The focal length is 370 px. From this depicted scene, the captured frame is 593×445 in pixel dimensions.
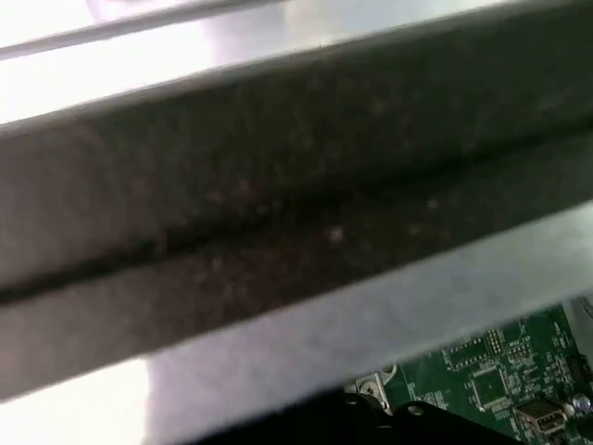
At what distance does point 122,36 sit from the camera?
0.635 feet

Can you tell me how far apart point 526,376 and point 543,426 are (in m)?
0.021

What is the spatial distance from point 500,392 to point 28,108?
0.899 feet

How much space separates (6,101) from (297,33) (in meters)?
0.156

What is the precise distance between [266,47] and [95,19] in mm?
91

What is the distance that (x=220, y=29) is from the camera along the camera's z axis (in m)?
0.200

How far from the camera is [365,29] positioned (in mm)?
208

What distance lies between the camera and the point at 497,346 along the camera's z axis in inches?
6.92

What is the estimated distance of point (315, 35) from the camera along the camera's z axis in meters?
0.205

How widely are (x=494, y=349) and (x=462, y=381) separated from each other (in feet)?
0.072

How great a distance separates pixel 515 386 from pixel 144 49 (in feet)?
0.836

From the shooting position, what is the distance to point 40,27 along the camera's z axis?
0.190m

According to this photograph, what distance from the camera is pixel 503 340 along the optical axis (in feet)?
0.579

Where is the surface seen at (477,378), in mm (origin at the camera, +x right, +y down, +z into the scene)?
(86, 72, 173)

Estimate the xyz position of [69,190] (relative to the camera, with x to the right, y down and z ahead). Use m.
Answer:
(-0.029, -0.005, 0.046)

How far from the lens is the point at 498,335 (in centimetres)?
17.6

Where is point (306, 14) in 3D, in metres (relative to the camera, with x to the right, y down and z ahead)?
(0.005, -0.120, 0.206)

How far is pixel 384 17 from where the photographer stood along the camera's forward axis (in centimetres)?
20.9
